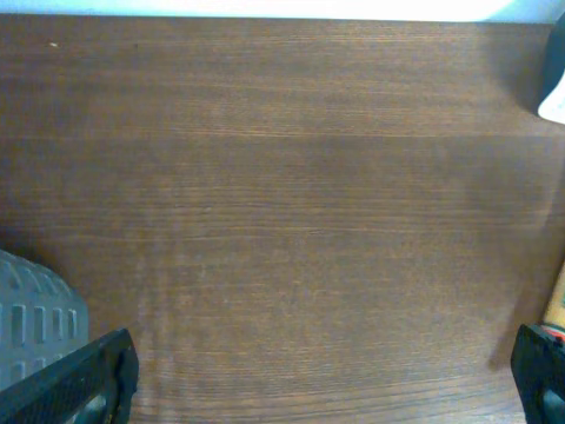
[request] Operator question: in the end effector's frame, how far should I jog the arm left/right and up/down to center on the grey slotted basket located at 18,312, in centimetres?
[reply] Left by 18.9 cm, then down by 8.4 cm
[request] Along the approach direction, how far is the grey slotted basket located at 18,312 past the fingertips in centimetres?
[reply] 11.0 cm
